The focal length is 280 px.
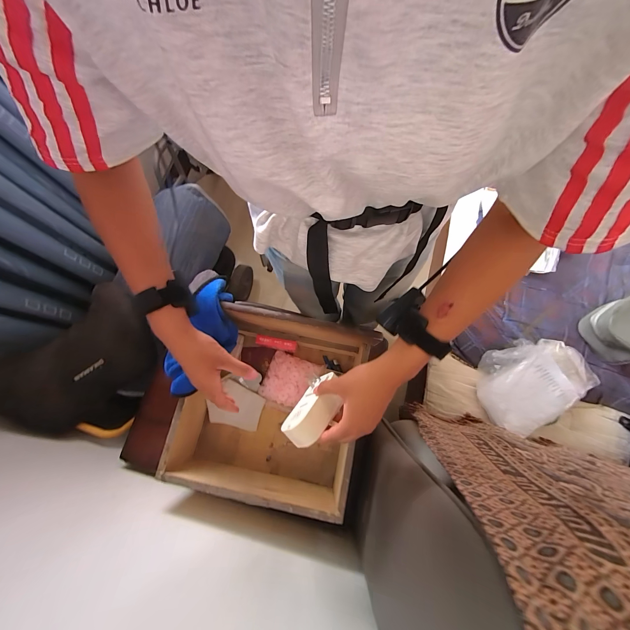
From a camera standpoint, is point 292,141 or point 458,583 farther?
point 458,583

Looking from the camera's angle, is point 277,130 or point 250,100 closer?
point 250,100

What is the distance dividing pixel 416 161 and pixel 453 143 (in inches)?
0.94

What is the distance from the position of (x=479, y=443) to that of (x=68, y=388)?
920 mm

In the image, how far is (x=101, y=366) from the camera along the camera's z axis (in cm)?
72.2

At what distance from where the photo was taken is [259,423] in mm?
630

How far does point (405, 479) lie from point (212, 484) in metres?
0.33

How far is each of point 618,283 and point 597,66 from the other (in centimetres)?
95.9

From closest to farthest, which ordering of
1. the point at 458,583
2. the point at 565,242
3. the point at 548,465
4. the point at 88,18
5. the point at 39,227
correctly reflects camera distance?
the point at 88,18
the point at 565,242
the point at 458,583
the point at 548,465
the point at 39,227

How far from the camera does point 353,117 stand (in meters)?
0.17

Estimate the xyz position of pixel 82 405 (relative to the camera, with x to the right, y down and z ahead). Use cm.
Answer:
(-58.6, 22.8, 71.5)

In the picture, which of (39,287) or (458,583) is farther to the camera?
(39,287)

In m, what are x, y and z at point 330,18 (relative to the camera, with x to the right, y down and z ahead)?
(0.007, -0.130, 0.124)

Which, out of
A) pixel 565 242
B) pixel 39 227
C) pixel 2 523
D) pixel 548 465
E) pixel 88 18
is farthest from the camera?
pixel 39 227

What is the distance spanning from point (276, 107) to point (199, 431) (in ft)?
2.10

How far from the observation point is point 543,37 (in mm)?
138

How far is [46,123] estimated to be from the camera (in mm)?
218

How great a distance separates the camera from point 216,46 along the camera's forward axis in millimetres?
152

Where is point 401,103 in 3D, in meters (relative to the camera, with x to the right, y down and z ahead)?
(0.050, -0.124, 0.166)

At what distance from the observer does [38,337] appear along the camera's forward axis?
0.83 meters

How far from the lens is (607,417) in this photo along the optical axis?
732mm

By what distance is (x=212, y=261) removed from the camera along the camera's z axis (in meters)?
1.02

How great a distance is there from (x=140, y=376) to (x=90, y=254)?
0.47m
